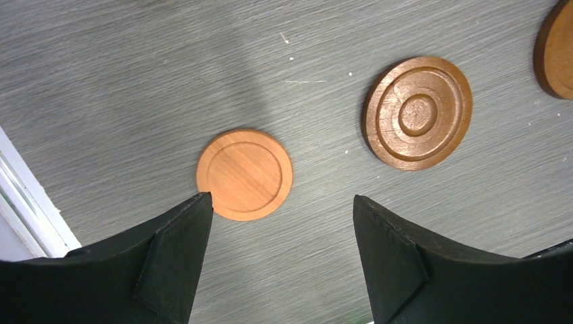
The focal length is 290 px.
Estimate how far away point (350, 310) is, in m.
0.35
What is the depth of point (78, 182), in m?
0.26
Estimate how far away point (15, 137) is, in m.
0.24
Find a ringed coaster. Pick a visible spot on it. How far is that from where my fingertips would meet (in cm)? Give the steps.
Where the fingertips would meet: pixel (281, 198), depth ≈ 14.9 cm
Ringed coaster: pixel (416, 114), depth ≈ 27.9 cm
Forward = object depth − fingertip depth = 27.9 − 14.9 = 13.0 cm
Right of the fingertips ≈ 12.8 cm
Down from the fingertips ≈ -6.5 cm
Distance = √(forward² + right² + down²) = √(13.0² + 12.8² + (-6.5)²) = 19.4 cm
